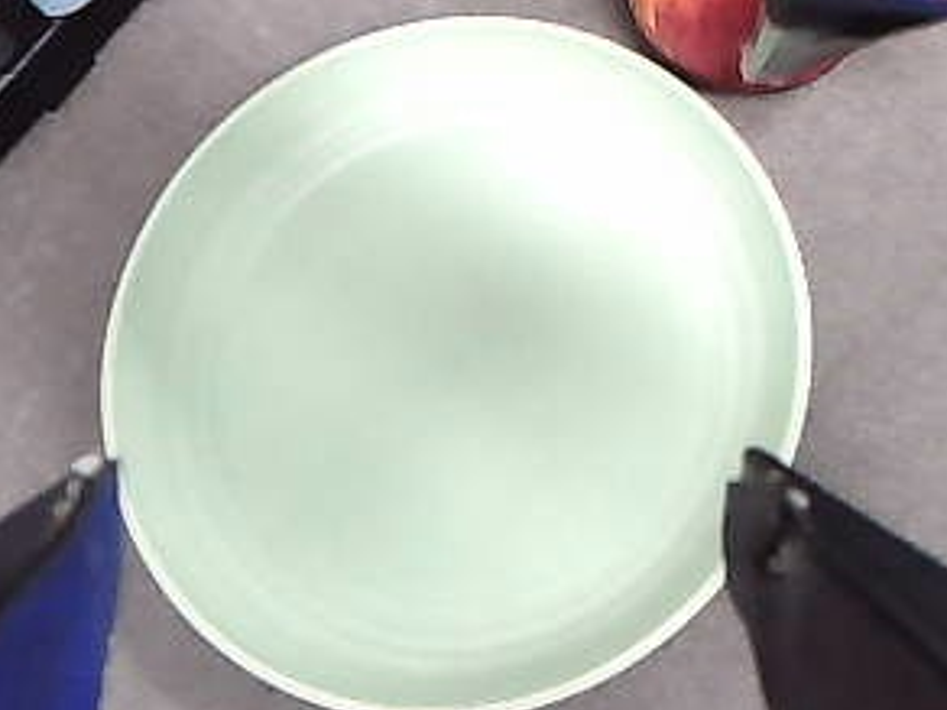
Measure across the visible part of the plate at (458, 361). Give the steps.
True size ≈ 20.2 cm
Edge pixels: (282, 688), (622, 50)
Apparent size = √((622 − 282)² + (688 − 50)²) = 723 px
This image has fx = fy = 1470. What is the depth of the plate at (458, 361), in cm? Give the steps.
Depth = focal length × true size ÷ apparent size = 1470 × 20.2 ÷ 723 = 41.1 cm
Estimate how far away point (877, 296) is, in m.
0.408
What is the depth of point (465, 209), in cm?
44.8
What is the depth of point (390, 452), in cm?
42.3
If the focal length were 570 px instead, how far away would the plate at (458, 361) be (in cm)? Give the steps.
Depth = focal length × true size ÷ apparent size = 570 × 20.2 ÷ 723 = 15.9 cm
